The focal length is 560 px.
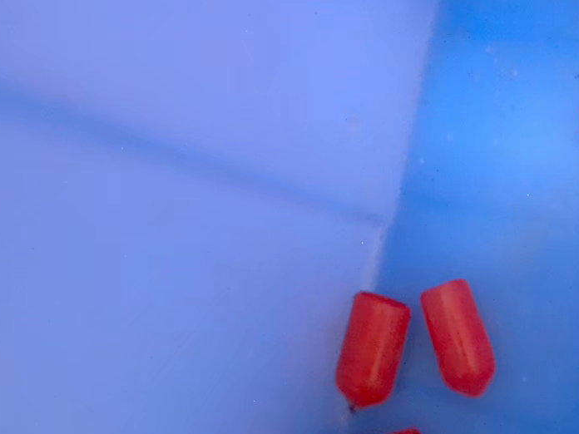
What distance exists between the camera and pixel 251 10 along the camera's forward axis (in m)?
0.074

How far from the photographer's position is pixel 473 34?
0.113m

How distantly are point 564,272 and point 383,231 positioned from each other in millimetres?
38

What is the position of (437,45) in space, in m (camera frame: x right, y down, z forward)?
(0.033, -0.035, 0.116)

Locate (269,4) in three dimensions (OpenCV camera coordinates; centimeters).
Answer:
(-0.2, -2.7, 7.6)

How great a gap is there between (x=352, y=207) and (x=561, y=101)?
47mm

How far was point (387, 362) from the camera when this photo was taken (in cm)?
10.8

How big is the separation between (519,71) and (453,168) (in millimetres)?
23

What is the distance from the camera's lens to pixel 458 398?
0.108 m

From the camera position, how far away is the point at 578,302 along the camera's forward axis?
9.8 cm

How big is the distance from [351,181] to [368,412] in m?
0.046

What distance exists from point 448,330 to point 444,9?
6.4cm

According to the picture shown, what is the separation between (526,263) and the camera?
4.08 inches

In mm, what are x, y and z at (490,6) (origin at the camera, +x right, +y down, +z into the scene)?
(43, -42, 111)

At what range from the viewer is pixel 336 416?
11.8 cm

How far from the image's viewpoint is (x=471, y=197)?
0.110 meters

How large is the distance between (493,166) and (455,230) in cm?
1.5

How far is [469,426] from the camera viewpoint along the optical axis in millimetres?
106
